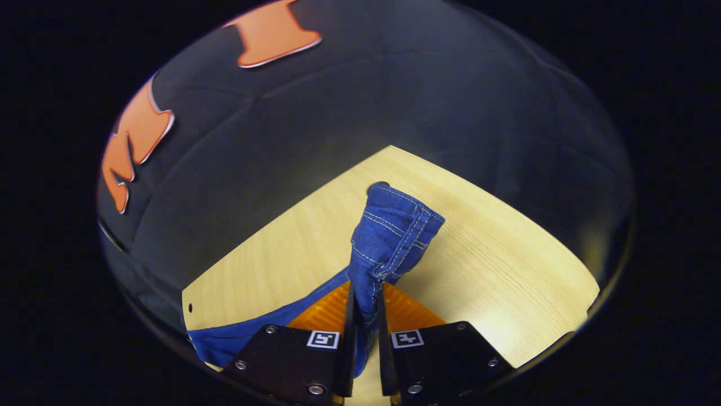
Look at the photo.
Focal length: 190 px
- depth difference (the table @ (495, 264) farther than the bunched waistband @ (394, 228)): 8.1 centimetres
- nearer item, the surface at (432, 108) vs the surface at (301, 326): the surface at (301, 326)
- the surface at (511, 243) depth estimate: 20.4 centimetres
